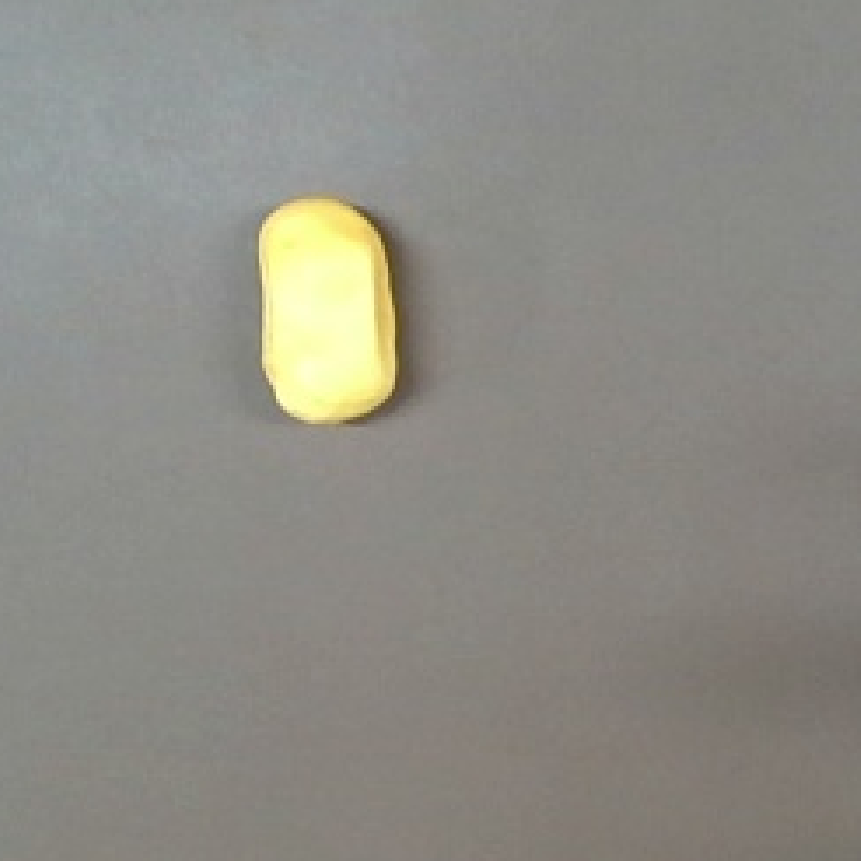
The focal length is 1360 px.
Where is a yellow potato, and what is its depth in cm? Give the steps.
Position in the image: (330, 302)
Endpoints: (323, 200), (332, 420)
Size in pixels = √((332 - 323)² + (420 - 200)²) = 220 px
Actual size ≈ 8.9 cm
Depth = focal length × actual size / size in pixels = 1360 × 8.9 / 220 = 55.0 cm
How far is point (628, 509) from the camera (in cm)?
60.4
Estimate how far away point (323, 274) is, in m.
0.547
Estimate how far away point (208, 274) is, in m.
0.591
